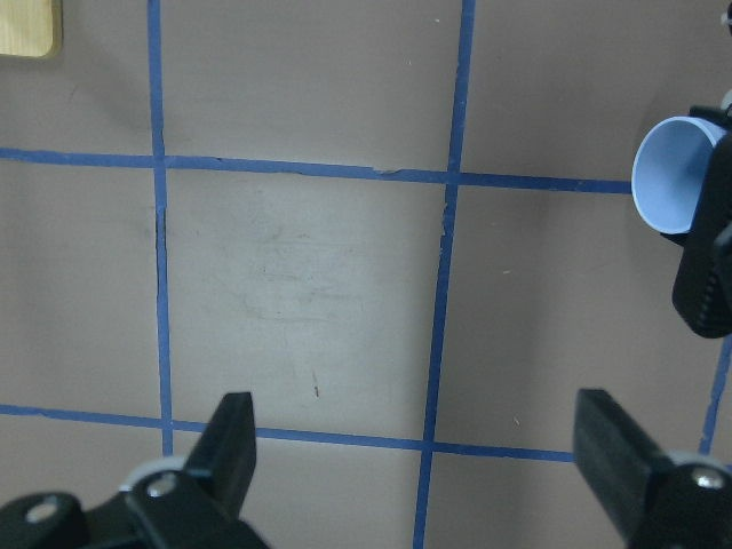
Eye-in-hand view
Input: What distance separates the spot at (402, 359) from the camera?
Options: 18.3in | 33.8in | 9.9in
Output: 18.3in
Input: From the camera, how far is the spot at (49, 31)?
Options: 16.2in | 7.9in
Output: 16.2in
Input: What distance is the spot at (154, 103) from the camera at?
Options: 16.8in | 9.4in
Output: 16.8in
